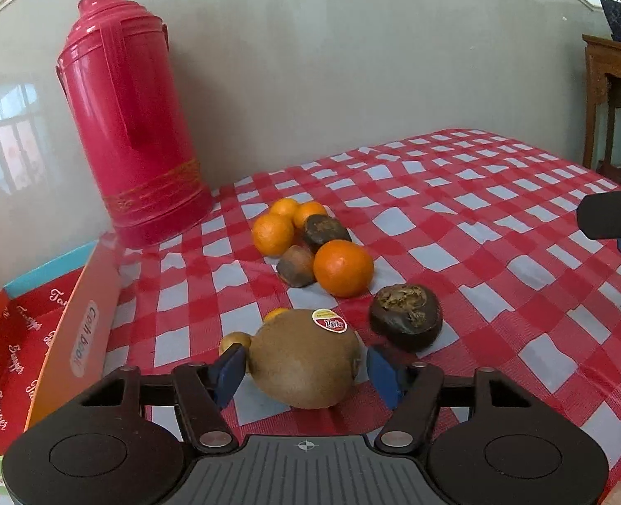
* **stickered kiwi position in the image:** (305, 360)
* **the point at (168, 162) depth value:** 33 cm
